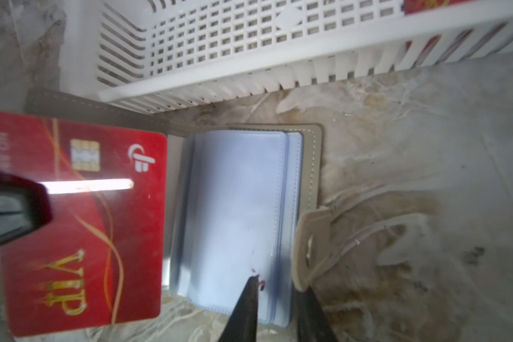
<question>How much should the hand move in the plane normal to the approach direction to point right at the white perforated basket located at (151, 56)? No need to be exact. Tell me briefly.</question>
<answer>103 mm left and 96 mm up.</answer>
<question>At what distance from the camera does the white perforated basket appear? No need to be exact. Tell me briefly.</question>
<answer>Somewhere near 159 mm.</answer>
